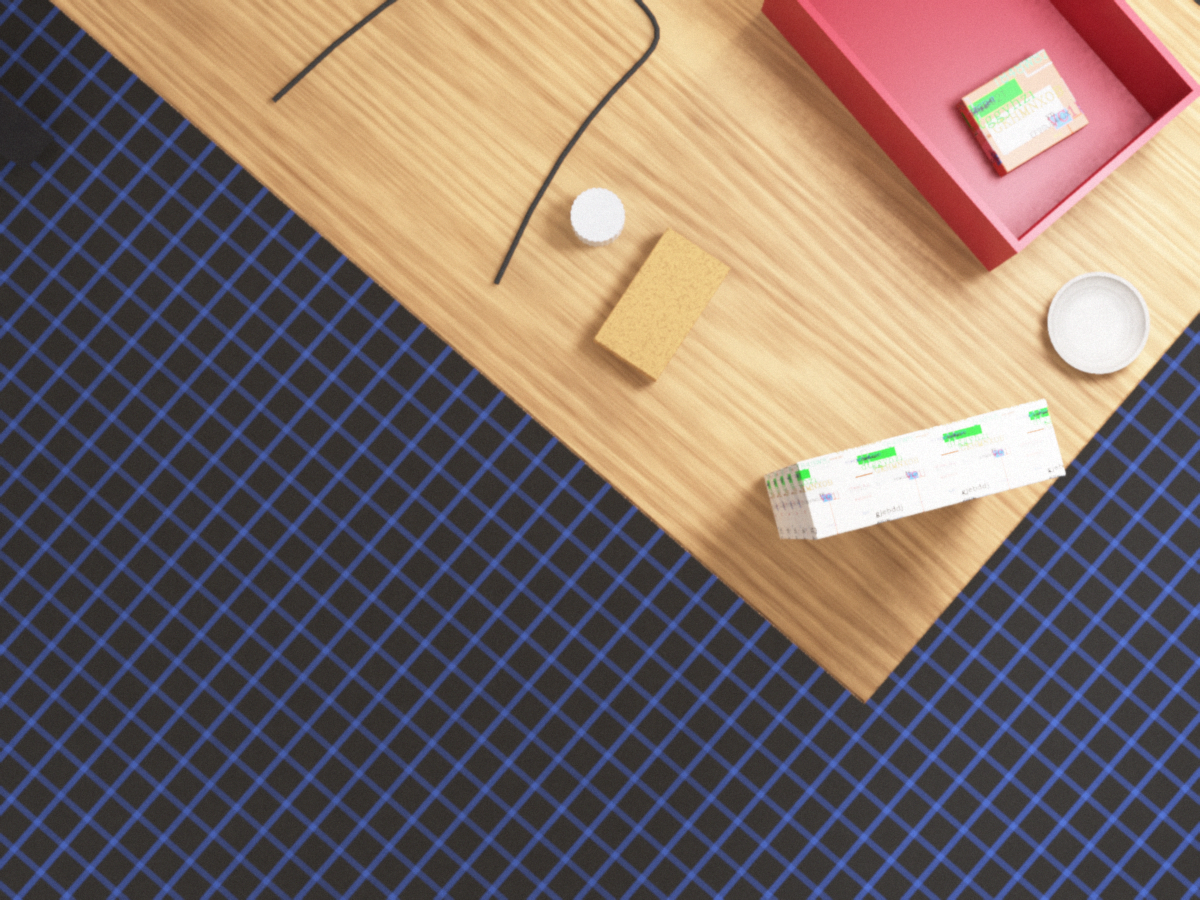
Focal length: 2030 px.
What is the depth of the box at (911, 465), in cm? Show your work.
Real size ≈ 5.6 cm
Edge pixels: (904, 435), (923, 511)
Apparent size = √((923 - 904)² + (511 - 435)²) = 78 px
Distance from the camera = focal length · real size / apparent size = 2030 · 5.6 / 78 = 145.7 cm
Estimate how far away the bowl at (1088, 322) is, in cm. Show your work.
Real size ≈ 8.5 cm
Edge pixels: (1048, 322), (1149, 322)
Apparent size = 1149 - 1048 = 101 px
Distance from the camera = focal length · real size / apparent size = 2030 · 8.5 / 101 = 170.8 cm
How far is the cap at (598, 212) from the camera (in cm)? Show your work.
Real size ≈ 4.8 cm
Edge pixels: (598, 188), (598, 245)
Apparent size = 245 - 188 = 57 px
Distance from the camera = focal length · real size / apparent size = 2030 · 4.8 / 57 = 170.9 cm
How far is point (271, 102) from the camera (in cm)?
175.0
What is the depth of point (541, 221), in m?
1.746
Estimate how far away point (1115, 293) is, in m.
1.735
